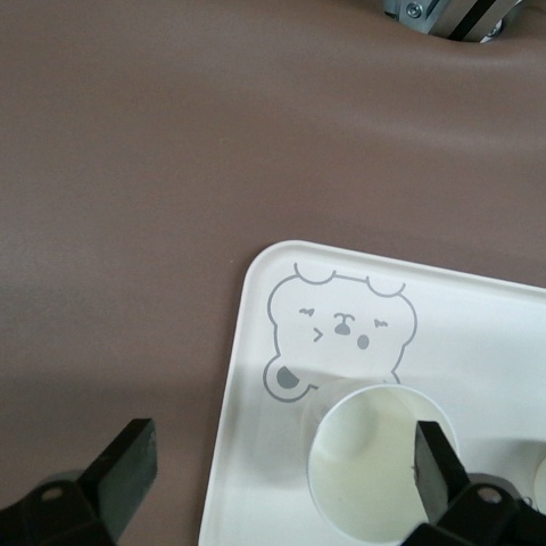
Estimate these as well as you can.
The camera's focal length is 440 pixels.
how far to the cream bear-printed tray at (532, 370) from the fingertips -> 9.0 in.
